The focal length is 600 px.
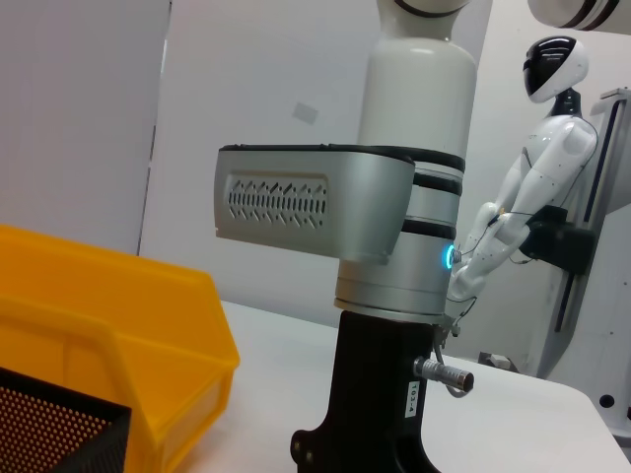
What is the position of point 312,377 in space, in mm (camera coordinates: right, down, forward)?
(3, 139, 604)

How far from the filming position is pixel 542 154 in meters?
1.841

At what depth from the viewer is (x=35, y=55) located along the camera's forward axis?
22.04 inches

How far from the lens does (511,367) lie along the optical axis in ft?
7.141

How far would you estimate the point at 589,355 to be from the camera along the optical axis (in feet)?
6.343

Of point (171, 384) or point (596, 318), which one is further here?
point (596, 318)

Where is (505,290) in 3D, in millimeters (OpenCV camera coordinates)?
(813, 211, 2504)

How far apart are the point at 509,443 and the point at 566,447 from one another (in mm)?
59

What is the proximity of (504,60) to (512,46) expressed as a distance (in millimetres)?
60

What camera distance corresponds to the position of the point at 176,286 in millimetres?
450

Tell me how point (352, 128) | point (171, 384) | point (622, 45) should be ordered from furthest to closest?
point (622, 45)
point (352, 128)
point (171, 384)

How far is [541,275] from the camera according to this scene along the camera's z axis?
97.48 inches

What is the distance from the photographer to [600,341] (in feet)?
6.297

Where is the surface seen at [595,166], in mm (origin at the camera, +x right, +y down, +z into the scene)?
(904, -232, 1912)

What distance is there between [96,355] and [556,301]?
1.882 metres

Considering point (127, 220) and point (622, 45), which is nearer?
point (127, 220)

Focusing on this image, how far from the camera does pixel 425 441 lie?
0.510 metres

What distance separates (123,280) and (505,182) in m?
1.866

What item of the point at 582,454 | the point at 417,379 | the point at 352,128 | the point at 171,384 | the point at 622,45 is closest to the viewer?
the point at 417,379

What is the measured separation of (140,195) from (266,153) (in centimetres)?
58.4

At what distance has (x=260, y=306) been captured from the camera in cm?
83.1

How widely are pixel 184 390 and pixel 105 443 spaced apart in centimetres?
22.0

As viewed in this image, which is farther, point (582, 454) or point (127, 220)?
point (127, 220)
